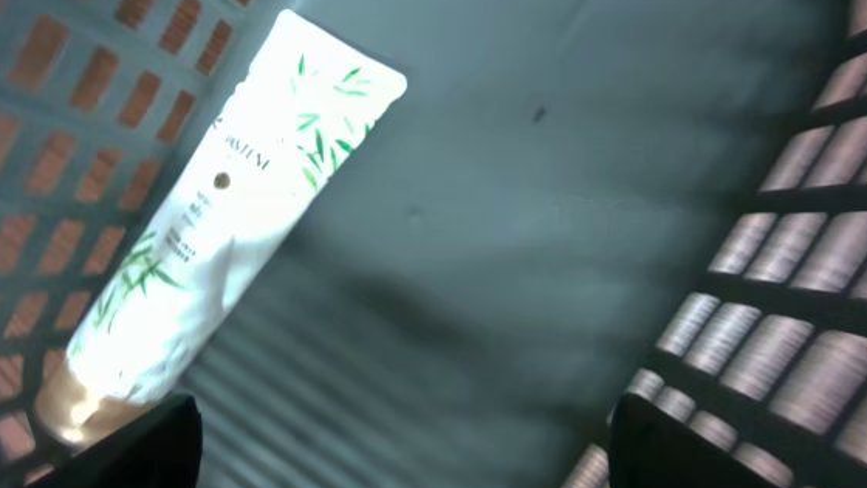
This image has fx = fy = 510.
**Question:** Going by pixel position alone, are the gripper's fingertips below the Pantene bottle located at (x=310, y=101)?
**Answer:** Yes.

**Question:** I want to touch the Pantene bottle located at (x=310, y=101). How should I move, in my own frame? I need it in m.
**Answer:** That's 0.037m to the left, 0.031m up and 0.155m forward.

